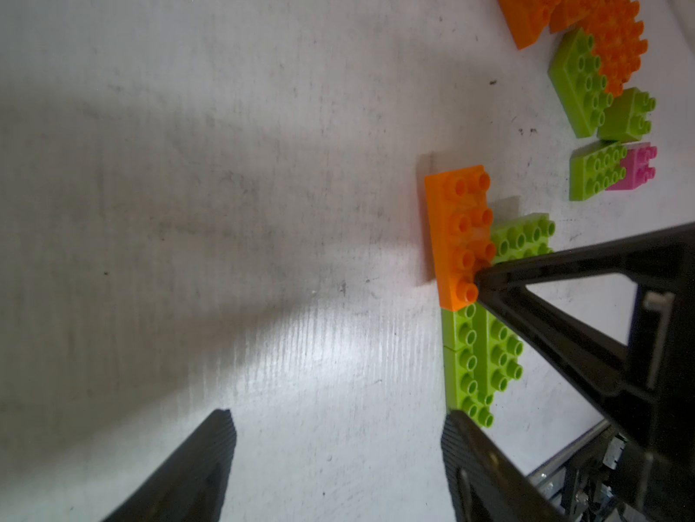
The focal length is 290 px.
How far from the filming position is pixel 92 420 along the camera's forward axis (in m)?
0.093

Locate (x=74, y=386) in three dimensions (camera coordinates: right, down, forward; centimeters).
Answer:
(-8.6, 3.7, 8.9)

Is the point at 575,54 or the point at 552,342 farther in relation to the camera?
the point at 575,54

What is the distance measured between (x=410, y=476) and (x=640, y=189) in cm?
34.9

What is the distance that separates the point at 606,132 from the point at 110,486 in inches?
14.19

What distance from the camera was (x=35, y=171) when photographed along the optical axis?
3.05 inches

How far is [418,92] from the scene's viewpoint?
0.142m

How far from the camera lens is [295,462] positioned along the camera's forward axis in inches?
5.39

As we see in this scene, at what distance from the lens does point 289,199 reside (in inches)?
4.59

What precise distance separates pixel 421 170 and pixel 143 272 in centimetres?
12.8

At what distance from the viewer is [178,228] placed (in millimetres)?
98

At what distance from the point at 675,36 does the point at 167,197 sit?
47.1cm

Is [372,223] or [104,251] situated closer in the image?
[104,251]

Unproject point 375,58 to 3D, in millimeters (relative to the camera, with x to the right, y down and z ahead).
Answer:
(12, -83, 127)

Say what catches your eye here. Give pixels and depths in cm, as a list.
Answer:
- small pink brick (639, 170): 24.8 cm

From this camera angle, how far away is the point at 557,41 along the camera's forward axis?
0.640ft

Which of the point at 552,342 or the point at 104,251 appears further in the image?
the point at 552,342

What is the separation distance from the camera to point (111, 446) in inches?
3.80
